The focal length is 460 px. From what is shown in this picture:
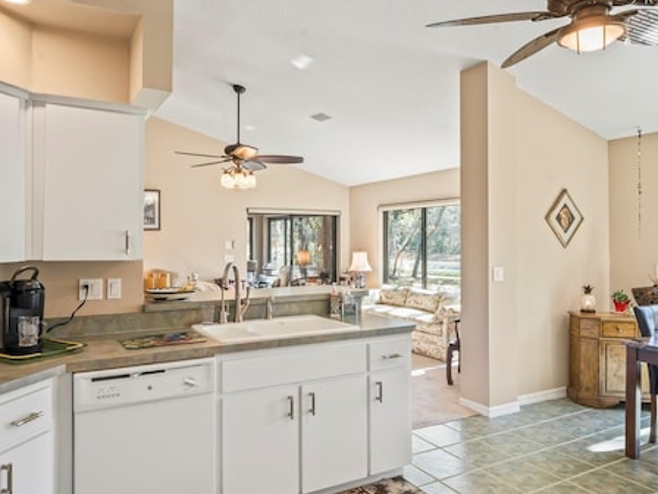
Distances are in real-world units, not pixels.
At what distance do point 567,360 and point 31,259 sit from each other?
461 centimetres

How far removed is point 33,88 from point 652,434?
464 cm

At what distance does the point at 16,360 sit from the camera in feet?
6.03

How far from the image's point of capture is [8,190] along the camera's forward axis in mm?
1962

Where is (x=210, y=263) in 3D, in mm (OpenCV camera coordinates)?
(-2017, 286, 7628)

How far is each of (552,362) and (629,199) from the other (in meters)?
1.83

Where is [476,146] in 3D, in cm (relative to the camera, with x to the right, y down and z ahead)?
(124, -86, 398)

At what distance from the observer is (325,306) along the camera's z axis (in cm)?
314

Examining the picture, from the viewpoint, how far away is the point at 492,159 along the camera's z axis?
391 cm

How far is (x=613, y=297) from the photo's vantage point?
442 centimetres

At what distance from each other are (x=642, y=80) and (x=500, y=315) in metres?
2.16

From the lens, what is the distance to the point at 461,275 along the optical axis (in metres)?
4.16

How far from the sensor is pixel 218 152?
25.4ft

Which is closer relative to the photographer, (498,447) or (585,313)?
(498,447)

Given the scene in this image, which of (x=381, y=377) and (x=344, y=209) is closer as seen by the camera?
(x=381, y=377)

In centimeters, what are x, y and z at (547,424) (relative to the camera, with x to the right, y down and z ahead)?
(175, 143, 383)

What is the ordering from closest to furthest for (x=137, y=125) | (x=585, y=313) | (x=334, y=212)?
(x=137, y=125) → (x=585, y=313) → (x=334, y=212)

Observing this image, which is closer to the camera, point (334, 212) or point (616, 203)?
point (616, 203)

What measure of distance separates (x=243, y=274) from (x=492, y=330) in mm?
4933

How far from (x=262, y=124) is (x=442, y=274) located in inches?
140

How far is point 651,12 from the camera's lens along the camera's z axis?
2.03 metres

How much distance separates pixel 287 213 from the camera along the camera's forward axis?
8546mm

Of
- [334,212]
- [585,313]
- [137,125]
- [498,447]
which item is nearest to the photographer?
[137,125]
